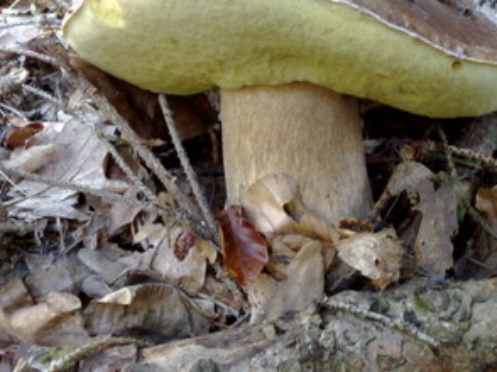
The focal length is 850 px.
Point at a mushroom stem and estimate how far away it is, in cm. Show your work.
Location: (296, 146)
Opposite edges: (222, 105), (371, 193)
Size in pixels = √((371 - 222)² + (193 - 105)²) = 173 px
Physical size ≈ 7.1 cm
Distance from the camera = focal length · physical size / size in pixels = 850 · 7.1 / 173 = 34.9 cm
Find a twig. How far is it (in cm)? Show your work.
Location: (139, 147)
Opposite edges: (73, 70), (202, 224)
Size in pixels = √((202 - 73)² + (224 - 70)²) = 201 px
Physical size ≈ 8.2 cm
Distance from the camera = focal length · physical size / size in pixels = 850 · 8.2 / 201 = 34.7 cm
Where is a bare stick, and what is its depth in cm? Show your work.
Location: (188, 169)
Opposite edges: (159, 95), (215, 239)
Size in pixels = √((215 - 159)² + (239 - 95)²) = 155 px
Physical size ≈ 6.2 cm
Distance from the camera = focal length · physical size / size in pixels = 850 · 6.2 / 155 = 34.0 cm
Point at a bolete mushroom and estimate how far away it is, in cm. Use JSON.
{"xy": [296, 56], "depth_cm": 31.2}
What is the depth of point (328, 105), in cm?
35.0
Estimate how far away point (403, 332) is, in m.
0.284
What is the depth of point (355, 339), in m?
0.282
